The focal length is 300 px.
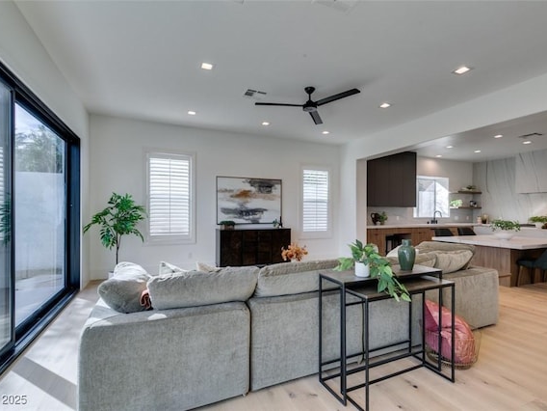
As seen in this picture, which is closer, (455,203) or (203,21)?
(203,21)

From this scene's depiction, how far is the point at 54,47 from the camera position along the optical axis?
302cm

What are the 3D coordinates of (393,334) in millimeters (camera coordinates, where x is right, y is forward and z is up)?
(1014, 2483, -1085)

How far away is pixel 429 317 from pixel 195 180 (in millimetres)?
4655

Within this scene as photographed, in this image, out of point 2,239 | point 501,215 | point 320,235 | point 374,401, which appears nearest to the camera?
point 374,401

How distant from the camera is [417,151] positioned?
25.1ft

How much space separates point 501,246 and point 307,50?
429 cm

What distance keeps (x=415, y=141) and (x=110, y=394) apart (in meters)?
5.37

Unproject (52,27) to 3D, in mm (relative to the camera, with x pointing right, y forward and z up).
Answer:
(-1962, 2688, 1580)

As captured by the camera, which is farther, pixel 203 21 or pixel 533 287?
pixel 533 287

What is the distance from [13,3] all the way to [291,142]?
5.09m

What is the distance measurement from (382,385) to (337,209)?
5.37m

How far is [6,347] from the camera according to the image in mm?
2482

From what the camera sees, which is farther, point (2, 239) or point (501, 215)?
point (501, 215)

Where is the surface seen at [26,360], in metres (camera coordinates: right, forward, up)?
(-2.04, 2.51, -1.28)

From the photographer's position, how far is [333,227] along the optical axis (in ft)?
23.8

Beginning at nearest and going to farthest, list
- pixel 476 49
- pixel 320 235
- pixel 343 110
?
pixel 476 49
pixel 343 110
pixel 320 235

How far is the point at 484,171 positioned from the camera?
8836mm

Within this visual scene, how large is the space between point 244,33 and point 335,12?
0.84 metres

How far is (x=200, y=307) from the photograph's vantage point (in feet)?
6.40

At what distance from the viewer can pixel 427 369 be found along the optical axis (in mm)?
2333

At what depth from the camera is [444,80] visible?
3625 mm

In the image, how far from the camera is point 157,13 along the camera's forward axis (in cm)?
248
